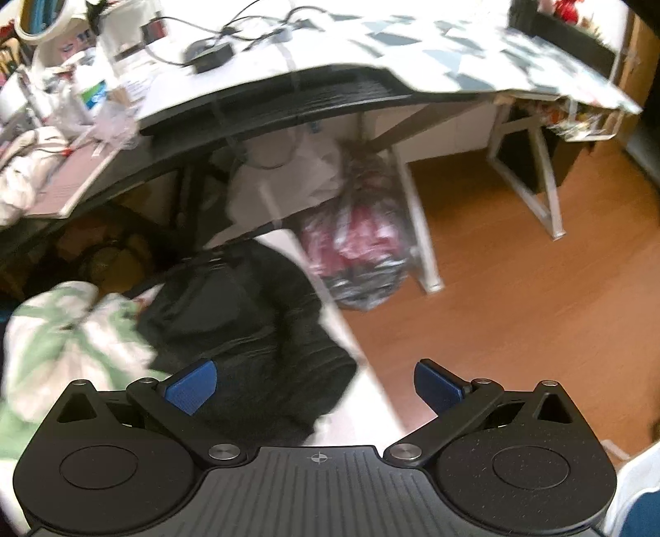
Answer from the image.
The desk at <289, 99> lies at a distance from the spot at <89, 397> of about 415 millimetres.
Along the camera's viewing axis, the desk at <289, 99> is 364 millimetres out.
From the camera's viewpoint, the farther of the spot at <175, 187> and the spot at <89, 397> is the spot at <175, 187>.
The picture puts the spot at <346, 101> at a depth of 360 millimetres.
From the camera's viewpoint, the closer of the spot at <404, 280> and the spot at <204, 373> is the spot at <204, 373>.
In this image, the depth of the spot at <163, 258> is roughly 795 millimetres.
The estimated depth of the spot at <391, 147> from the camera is 914 millimetres.
